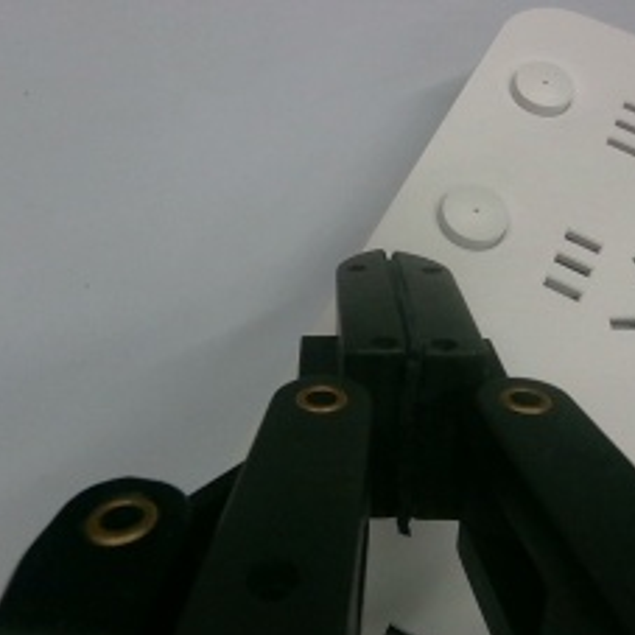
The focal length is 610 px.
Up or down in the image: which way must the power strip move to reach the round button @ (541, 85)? Up.
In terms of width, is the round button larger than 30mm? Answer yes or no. No.
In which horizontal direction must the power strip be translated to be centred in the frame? Left.
